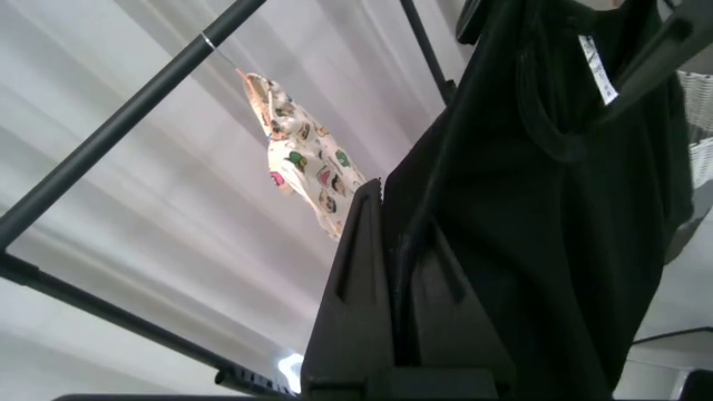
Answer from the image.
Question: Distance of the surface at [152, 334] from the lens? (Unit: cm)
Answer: 50.0

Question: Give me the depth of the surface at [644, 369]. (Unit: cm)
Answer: 71.0

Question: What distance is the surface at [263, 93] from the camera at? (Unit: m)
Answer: 0.552

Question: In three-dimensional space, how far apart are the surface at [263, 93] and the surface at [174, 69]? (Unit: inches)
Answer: 4.9

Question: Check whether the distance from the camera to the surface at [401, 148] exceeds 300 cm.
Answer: No.

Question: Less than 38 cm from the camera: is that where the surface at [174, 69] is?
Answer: No.

